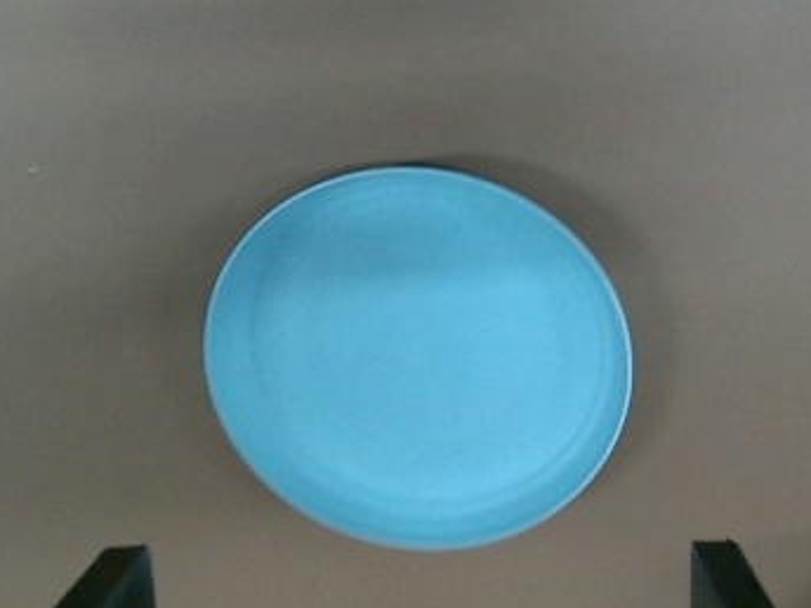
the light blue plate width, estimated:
204 mm
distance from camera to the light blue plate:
443 mm
